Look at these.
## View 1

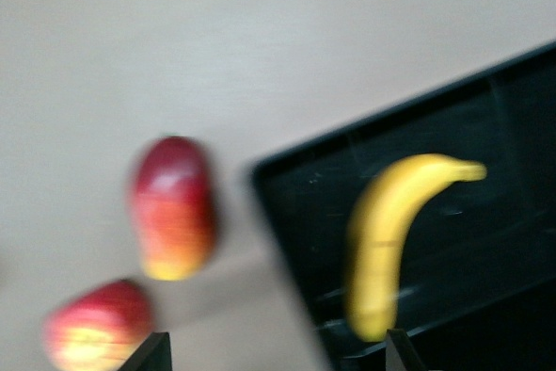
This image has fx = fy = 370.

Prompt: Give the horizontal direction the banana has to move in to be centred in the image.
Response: left

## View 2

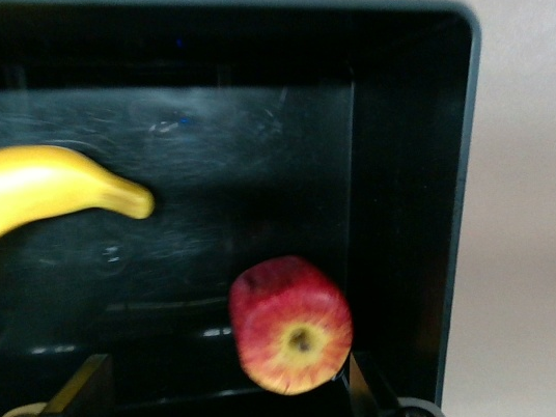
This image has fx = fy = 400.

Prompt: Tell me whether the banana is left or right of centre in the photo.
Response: left

